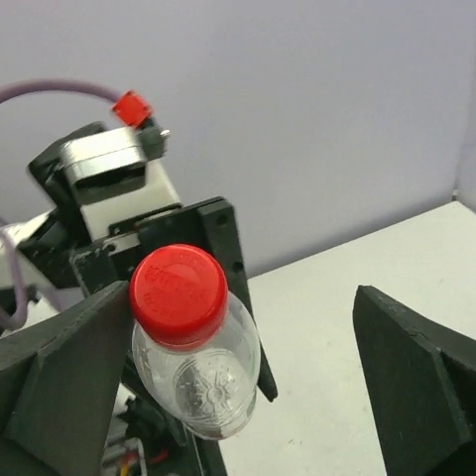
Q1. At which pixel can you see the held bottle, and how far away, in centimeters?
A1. (198, 382), 21.3 cm

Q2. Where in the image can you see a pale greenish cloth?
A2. Can't see any pale greenish cloth

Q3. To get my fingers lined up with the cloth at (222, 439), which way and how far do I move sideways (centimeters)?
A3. Can't see any cloth

